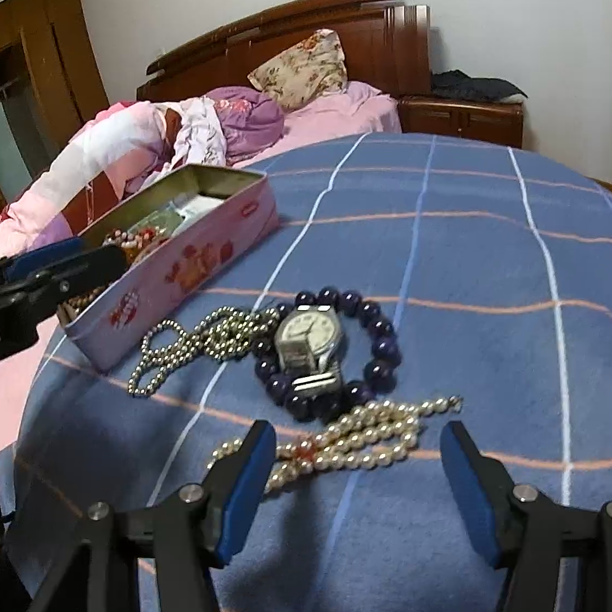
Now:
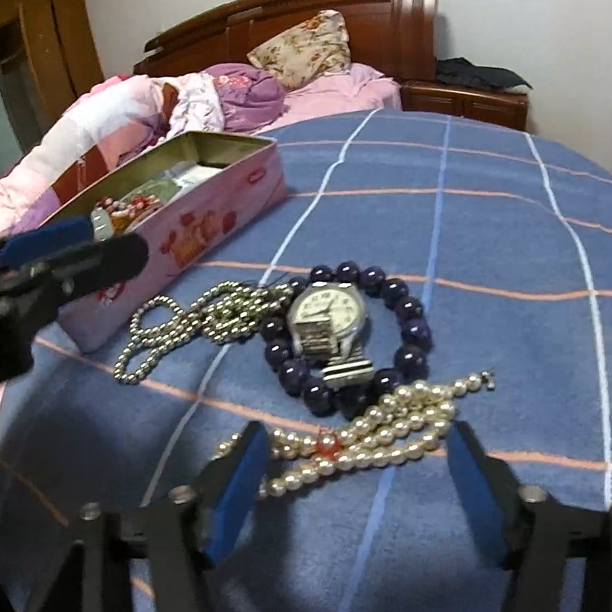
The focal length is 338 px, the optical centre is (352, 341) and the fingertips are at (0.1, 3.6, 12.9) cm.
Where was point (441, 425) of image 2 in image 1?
[408, 438]
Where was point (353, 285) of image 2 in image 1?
[332, 308]
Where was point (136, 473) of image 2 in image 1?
[144, 476]
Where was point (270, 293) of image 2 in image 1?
[261, 317]
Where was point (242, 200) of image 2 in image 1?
[238, 231]
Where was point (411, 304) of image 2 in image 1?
[381, 323]
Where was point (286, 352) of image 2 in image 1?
[273, 367]
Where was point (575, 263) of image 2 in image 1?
[542, 275]
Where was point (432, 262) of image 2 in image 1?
[406, 283]
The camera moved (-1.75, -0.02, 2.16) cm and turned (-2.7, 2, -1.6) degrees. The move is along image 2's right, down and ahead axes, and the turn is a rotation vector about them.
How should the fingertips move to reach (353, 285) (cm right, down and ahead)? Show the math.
Match in image 1: (332, 308)
Lens distortion: small
With the camera's turn undone = (332, 308) rotated by (2.7, -2, 1.6) degrees = (321, 291)
Shift in x = 321 - 353 = -32 px
Pixels from centre = 321 - 352 = -31 px
Depth = (focal length * move right - pixels from centre * move ahead) / shift = (338 * (-1.75) - (-31) * 2.16) / (-32) = (-591.5 - (-66.96)) / (-32) = -524.54 / (-32) = 16.4 cm
Right of the camera = (x - centre x) * depth / focal length = (353 - 352) * 16.4 / 338 = 0.0 cm
Down from the camera = (y - centre y) * depth / focal length = (285 - 341) * 16.4 / 338 = -2.7 cm
Offset = (right, down, depth) - fingertips = (0.0, -2.7, 16.4) - (0.1, 3.6, 12.9) = (-0.1, -6.3, 3.5) cm
Between the fingers? no
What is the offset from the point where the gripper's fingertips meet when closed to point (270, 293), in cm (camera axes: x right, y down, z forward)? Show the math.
Match in image 1: (261, 317)
Lens distortion: small
With the camera's turn undone = (261, 317) rotated by (2.7, -2, 1.6) degrees = (249, 298)
Shift in x = 249 - 270 = -21 px
Pixels from centre = 249 - 352 = -103 px
Depth = (focal length * move right - pixels from centre * move ahead) / shift = (338 * (-1.75) - (-103) * 2.16) / (-21) = (-591.5 - (-222.48)) / (-21) = -369.02 / (-21) = 17.6 cm
Right of the camera ≈ -4.4 cm
Down from the camera ≈ -2.6 cm
Offset = (right, down, depth) - fingertips = (-4.4, -2.6, 17.6) - (0.1, 3.6, 12.9) = (-4.5, -6.2, 4.7) cm
Between the fingers? no
